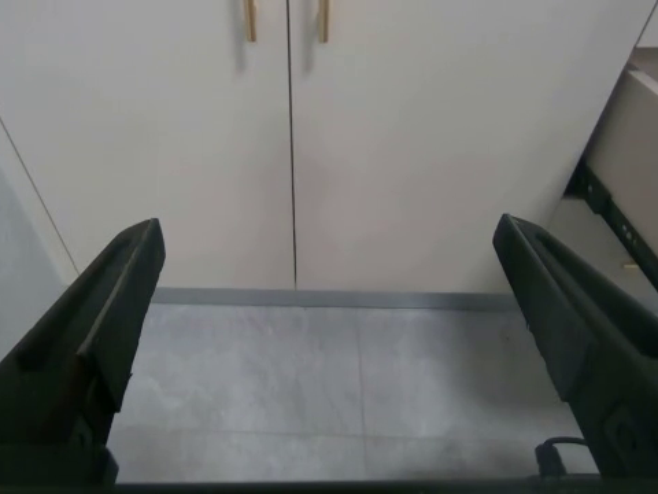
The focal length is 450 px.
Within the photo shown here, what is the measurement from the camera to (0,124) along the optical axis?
0.59 meters

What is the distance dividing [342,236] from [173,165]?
29.6 cm

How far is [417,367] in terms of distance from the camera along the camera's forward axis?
0.87m

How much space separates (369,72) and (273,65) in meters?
0.12

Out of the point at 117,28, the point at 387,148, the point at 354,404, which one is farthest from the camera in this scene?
the point at 354,404

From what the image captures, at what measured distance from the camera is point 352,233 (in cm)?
75.8

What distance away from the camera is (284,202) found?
706 millimetres

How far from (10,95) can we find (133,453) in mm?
585

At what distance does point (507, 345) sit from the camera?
0.91 metres

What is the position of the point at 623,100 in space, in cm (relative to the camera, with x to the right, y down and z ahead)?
(37.9, -18.9, 59.6)

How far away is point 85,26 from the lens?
1.677ft

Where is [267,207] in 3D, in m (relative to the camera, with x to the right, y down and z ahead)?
(-0.099, -0.063, 0.714)

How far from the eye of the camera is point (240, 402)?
80.7 cm

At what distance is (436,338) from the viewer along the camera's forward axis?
3.015 feet

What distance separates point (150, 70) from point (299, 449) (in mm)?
628

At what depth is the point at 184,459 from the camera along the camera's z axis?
0.73 meters

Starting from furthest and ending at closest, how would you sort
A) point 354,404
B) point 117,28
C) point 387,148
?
point 354,404
point 387,148
point 117,28

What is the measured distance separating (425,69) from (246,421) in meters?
0.63

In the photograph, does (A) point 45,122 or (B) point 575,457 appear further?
(B) point 575,457

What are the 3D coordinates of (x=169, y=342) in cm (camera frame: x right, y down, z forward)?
(-32.8, 19.5, 89.0)

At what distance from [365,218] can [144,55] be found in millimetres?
397

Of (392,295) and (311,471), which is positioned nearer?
(311,471)

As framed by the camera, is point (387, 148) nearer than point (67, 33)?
No
